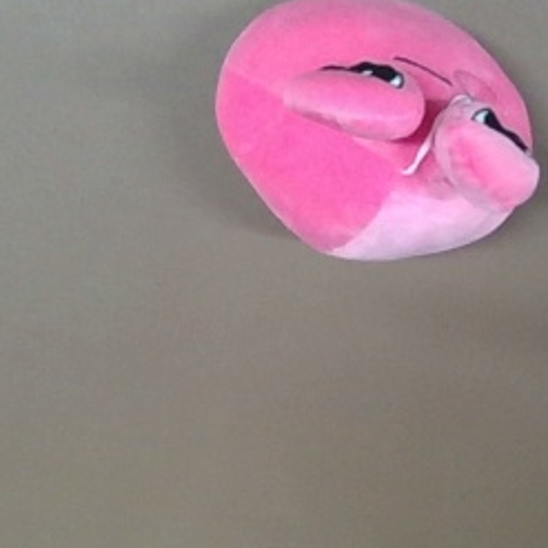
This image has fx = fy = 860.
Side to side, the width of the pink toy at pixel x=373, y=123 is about 16.9 centimeters.
